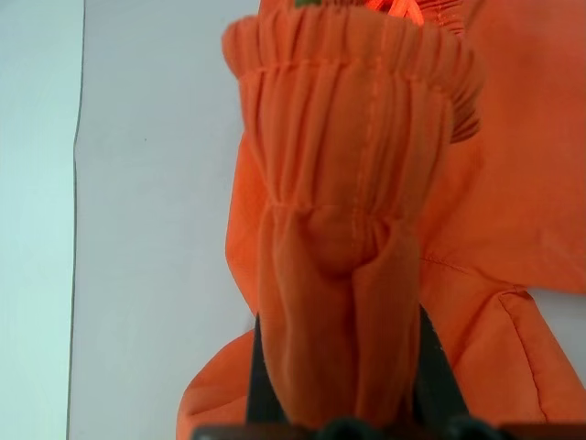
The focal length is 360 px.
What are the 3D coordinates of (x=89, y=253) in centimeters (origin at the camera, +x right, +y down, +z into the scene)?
(-16.0, 2.5, 28.5)

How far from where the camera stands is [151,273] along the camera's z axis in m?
0.252

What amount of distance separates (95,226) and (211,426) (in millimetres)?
275

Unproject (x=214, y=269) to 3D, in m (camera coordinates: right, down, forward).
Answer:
(-0.050, 0.031, 0.234)

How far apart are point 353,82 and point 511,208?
12.9cm

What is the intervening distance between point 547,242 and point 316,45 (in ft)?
0.471

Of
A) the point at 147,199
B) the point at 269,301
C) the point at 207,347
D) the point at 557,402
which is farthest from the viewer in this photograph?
the point at 147,199

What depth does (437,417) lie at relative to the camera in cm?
6.1

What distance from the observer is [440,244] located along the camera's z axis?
0.527ft

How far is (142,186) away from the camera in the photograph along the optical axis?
288 millimetres

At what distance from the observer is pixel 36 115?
0.395 metres

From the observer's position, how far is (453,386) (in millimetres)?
66

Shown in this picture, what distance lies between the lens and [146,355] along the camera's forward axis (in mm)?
229

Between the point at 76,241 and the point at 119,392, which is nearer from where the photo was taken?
the point at 119,392

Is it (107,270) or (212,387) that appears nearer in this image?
(212,387)

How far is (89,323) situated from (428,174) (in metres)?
0.266

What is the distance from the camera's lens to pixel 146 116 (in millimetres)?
319
